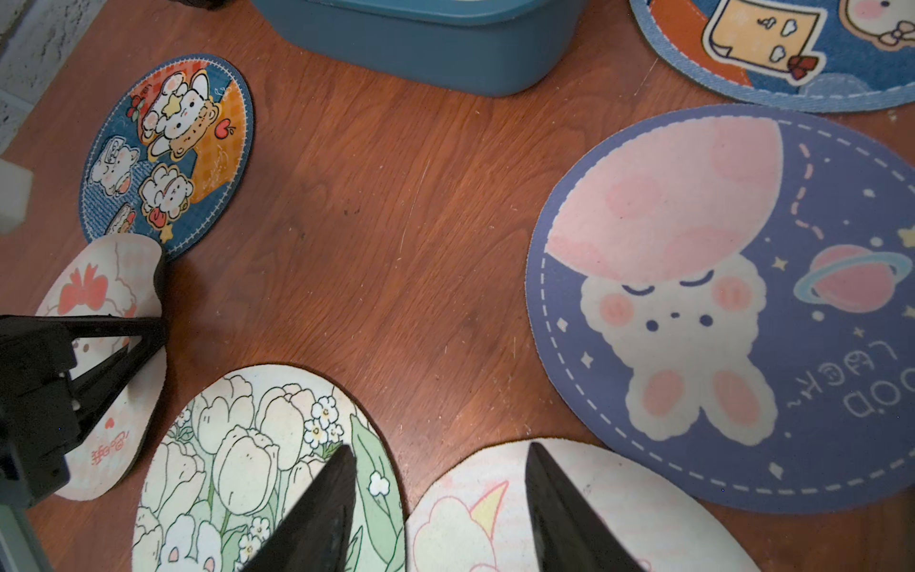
Question: Side of the tulip coaster at column 249, row 444 with respect to the end effector: left or right?
Answer: left

Question: How far in the gripper's pointing direction does the tulip coaster at column 249, row 444 lie beyond the fingertips? [inches]
Answer: 2.7

